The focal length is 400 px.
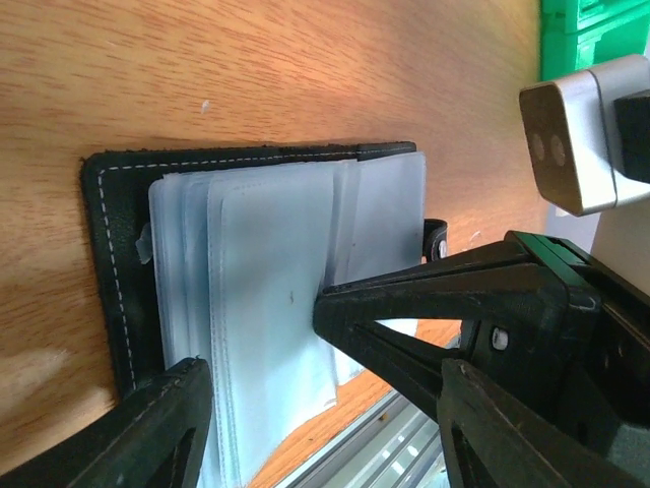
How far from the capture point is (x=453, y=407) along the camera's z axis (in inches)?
3.70

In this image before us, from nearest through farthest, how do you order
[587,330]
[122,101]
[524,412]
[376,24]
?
1. [524,412]
2. [122,101]
3. [587,330]
4. [376,24]

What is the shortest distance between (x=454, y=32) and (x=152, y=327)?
0.717 feet

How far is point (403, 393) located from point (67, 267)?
0.11 metres

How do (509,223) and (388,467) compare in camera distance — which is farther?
(509,223)

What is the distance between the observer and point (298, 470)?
19.2 cm

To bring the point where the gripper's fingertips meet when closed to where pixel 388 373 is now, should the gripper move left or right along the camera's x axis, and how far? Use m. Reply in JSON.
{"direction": "right", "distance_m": 0.023}

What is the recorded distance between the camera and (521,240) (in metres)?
0.15

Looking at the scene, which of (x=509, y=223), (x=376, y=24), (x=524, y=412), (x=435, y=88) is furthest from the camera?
(x=509, y=223)

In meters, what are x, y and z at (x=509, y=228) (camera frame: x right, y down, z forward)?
(0.198, -0.013, 0.418)

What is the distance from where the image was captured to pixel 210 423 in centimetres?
11.1

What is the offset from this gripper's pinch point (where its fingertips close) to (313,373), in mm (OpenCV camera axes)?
(-4, 17, 57)

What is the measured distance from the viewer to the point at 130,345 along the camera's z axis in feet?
0.31

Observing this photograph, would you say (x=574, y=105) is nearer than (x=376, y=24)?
Yes

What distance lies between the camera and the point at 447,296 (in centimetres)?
12.2

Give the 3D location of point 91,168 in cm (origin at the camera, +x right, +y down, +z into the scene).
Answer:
(-4.8, -1.5, 8.3)

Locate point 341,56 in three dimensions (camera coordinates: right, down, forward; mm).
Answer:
(7, -68, 146)

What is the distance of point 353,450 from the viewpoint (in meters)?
0.23

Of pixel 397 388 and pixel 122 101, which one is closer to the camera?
pixel 122 101

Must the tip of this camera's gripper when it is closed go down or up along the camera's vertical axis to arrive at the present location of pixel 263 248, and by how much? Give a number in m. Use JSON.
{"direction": "up", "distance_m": 0.032}

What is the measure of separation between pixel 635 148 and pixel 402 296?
0.07 m

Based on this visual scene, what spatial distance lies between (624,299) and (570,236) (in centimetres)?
59.2

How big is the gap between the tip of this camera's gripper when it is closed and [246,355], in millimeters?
31

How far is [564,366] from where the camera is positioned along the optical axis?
11.2cm

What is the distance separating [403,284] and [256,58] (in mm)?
85

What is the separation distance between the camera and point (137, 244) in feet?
0.30

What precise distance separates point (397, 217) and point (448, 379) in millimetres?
94
